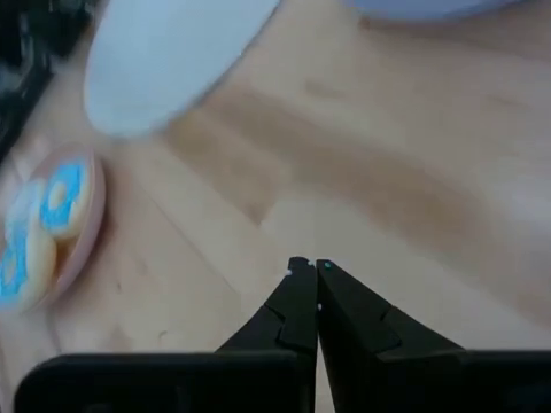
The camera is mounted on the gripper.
(1) What is the distance between the camera and the surface at x=249, y=180?
A. 743mm B. 451mm C. 274mm
Solution: C
(2) Which is the closer of the two, the surface at x=406, y=60 or the surface at x=178, y=195?
A. the surface at x=178, y=195 B. the surface at x=406, y=60
Solution: B
(3) If you measured straight from the surface at x=235, y=31 to the surface at x=178, y=195 with a ruler, what would you get?
A. 328mm B. 160mm
Solution: B
